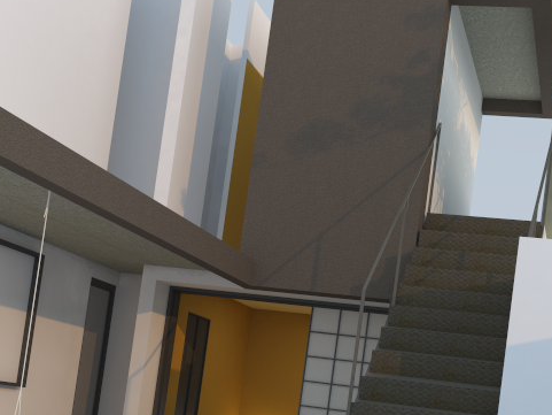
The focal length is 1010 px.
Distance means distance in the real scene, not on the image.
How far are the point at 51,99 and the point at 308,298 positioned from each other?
124 inches

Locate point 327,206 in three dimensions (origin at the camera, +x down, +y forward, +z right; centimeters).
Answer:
(-1, 1001, 51)

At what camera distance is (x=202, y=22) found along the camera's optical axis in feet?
37.7

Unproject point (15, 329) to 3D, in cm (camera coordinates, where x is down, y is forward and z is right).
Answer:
(115, 969, -245)

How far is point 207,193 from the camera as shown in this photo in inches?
555

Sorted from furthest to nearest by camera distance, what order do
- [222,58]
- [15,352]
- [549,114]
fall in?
[549,114]
[222,58]
[15,352]

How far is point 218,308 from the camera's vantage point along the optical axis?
12450 millimetres

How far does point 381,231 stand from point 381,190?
15.9 inches

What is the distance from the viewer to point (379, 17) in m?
10.3

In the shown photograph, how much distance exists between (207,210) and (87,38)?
12.6ft

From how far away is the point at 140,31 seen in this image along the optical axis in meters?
12.4

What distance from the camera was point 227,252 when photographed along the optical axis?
9.42 m

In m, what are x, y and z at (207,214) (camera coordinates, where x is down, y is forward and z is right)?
(0.11, 14.12, -0.93)

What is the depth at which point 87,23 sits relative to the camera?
10.8 metres

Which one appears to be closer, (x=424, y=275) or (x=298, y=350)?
(x=424, y=275)

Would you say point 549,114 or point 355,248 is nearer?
point 355,248

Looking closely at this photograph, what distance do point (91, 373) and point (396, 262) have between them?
382 cm

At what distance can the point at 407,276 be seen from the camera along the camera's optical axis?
914cm

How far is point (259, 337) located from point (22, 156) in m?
7.77

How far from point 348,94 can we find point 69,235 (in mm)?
3017

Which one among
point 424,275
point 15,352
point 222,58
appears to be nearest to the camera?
point 424,275

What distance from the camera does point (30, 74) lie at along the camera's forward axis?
9.85 meters

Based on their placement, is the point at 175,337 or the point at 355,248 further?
the point at 175,337
